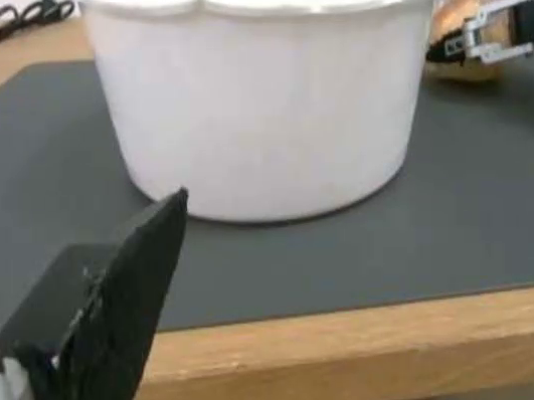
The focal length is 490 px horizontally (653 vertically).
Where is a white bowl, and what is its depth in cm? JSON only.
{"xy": [259, 69], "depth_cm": 22.5}
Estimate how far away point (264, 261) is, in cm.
24.8
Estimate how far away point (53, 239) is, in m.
0.260
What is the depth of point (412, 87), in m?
0.287
